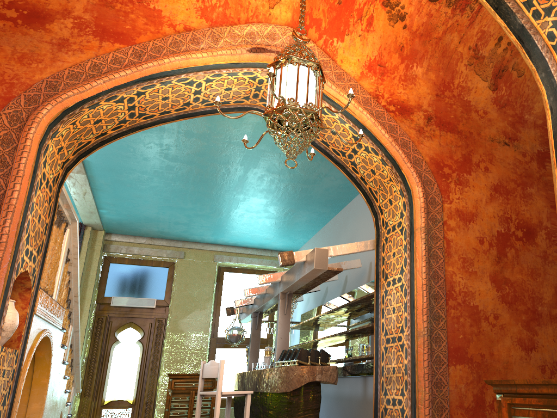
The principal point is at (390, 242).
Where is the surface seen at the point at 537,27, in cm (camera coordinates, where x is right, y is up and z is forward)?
(106, 159, 343)

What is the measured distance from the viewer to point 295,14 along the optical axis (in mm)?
4961

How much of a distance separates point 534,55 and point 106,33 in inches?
151

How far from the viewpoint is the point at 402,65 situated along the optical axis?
556 centimetres

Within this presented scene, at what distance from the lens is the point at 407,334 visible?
16.8 ft

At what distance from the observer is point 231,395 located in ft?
19.0

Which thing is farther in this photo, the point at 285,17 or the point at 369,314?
the point at 369,314

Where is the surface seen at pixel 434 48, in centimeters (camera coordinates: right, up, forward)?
(50, 236, 563)

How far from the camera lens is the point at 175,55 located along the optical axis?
14.6 feet

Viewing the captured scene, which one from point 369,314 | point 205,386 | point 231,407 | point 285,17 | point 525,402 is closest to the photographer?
point 525,402

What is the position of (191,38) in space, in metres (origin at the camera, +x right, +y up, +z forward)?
(-2.00, 2.01, 4.58)

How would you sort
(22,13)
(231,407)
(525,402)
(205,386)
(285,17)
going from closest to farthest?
(525,402), (22,13), (285,17), (205,386), (231,407)

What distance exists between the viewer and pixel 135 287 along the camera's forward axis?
10930 mm

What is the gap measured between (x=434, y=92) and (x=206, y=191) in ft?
15.9

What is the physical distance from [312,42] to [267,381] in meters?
4.27

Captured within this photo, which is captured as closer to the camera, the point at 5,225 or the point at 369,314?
the point at 5,225

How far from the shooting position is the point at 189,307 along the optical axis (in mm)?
11182

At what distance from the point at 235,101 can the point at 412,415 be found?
4.19 m

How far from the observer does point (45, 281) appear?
16.6 ft

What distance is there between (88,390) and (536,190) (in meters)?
10.0

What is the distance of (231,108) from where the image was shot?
574cm

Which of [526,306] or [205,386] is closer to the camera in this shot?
[526,306]

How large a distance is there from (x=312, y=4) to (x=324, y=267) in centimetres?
292
